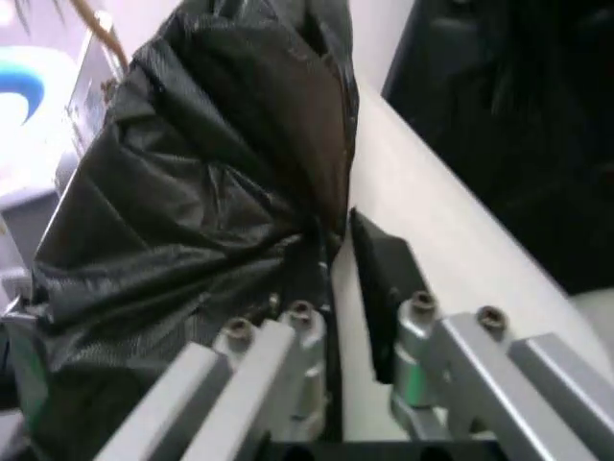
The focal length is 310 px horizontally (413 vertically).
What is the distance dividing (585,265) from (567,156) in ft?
0.359

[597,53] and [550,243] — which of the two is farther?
[550,243]

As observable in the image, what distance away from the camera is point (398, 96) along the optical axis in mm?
398

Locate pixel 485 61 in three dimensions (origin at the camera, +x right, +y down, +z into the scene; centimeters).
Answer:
(20.3, -14.4, 33.9)

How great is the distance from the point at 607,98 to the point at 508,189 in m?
0.103

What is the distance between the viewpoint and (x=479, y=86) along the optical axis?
1.145ft

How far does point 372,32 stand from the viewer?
1.447ft

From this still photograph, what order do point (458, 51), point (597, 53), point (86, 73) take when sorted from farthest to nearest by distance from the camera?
point (86, 73)
point (458, 51)
point (597, 53)

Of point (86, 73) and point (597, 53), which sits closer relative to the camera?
point (597, 53)

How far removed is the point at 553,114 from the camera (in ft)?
1.049

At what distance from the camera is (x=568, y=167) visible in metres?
0.328

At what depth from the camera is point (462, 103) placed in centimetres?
36.3

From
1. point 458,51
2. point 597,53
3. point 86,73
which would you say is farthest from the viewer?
point 86,73

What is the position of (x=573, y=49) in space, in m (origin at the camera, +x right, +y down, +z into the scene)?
(0.259, -0.134, 0.293)

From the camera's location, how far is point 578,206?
0.336 meters

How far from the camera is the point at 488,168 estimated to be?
0.368 m

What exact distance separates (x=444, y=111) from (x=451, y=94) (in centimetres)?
1.6

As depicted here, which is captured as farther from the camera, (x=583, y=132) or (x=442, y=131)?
(x=442, y=131)

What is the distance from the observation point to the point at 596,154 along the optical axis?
311 mm

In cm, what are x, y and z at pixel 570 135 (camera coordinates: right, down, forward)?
(27.8, -7.8, 31.8)

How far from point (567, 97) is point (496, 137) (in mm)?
67

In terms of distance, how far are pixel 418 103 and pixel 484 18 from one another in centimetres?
9.2

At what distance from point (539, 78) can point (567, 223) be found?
5.06 inches
